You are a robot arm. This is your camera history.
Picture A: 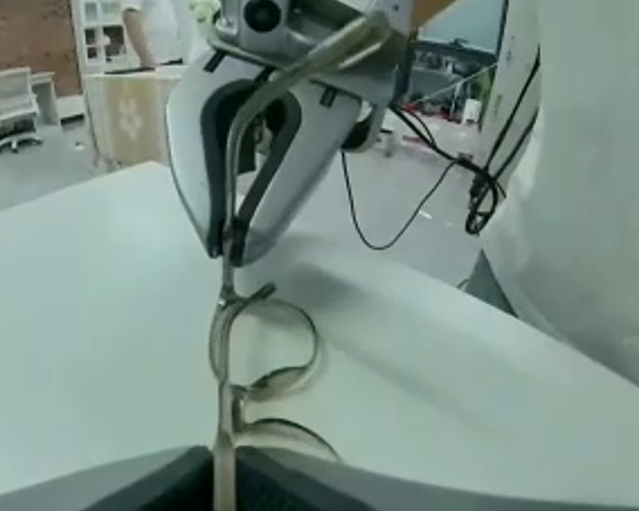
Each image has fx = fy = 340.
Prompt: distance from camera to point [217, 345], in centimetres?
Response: 16.6

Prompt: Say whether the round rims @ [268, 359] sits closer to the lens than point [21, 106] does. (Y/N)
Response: Y

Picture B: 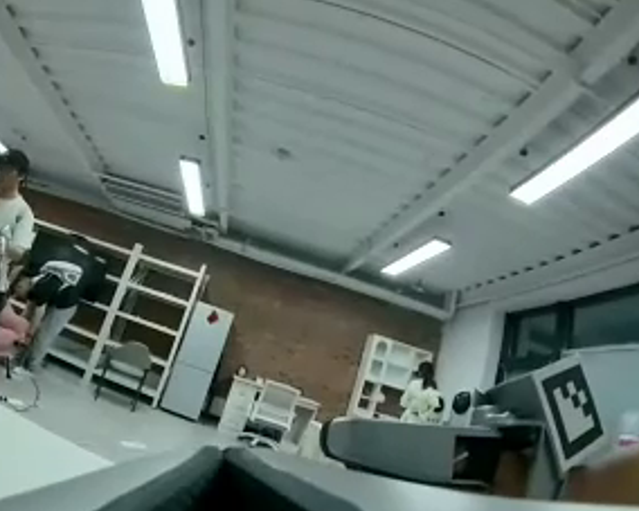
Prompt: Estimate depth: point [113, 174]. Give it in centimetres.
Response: 408.9

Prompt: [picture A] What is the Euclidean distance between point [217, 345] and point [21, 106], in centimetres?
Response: 410.1

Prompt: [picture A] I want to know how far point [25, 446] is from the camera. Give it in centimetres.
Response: 9.2

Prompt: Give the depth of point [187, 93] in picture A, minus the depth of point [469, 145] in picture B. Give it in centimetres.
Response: -244.1

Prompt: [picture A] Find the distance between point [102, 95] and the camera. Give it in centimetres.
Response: 125.7

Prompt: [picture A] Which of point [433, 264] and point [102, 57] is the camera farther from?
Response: point [102, 57]

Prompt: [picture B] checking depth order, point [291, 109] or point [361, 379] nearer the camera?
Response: point [291, 109]

